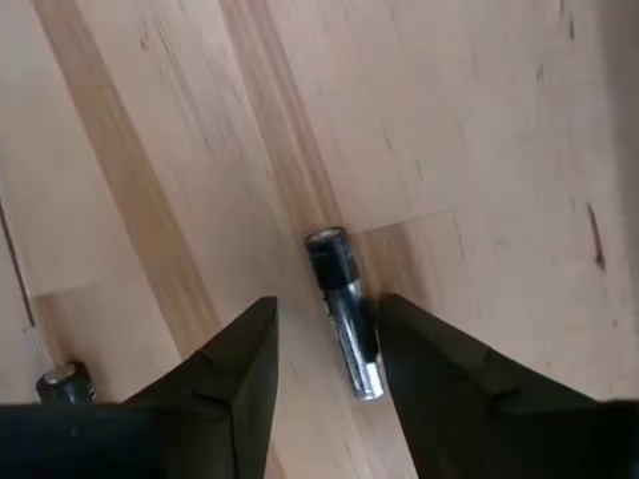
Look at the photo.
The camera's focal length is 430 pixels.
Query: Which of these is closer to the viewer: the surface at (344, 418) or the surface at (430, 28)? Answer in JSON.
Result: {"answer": "surface at (430, 28)"}
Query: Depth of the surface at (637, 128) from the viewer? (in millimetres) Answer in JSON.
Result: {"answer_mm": 88}
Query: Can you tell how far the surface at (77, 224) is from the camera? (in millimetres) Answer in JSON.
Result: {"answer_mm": 110}
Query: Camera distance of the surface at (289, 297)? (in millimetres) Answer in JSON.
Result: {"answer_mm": 110}
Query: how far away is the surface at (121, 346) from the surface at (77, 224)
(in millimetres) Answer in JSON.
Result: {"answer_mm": 38}
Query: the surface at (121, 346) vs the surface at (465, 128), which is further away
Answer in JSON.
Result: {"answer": "surface at (121, 346)"}
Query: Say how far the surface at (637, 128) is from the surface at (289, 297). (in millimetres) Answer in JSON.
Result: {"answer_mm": 82}
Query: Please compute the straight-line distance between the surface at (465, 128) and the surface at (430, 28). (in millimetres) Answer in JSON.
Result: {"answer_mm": 21}
